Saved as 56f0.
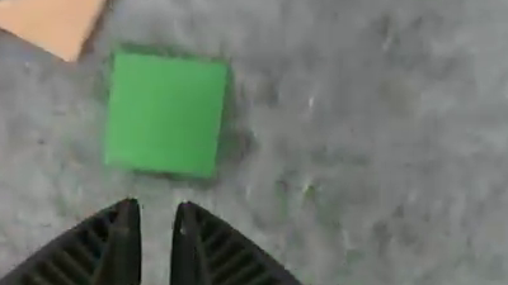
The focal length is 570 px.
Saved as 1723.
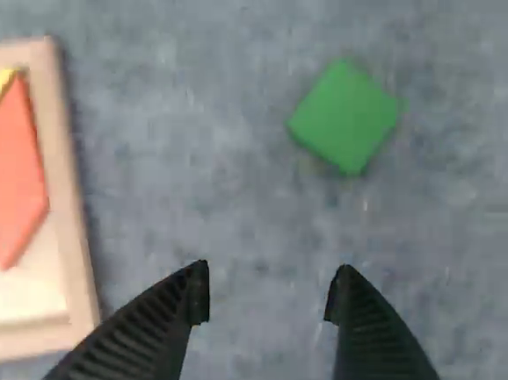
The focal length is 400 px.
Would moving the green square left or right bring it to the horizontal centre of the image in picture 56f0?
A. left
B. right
B
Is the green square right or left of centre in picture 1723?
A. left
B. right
B
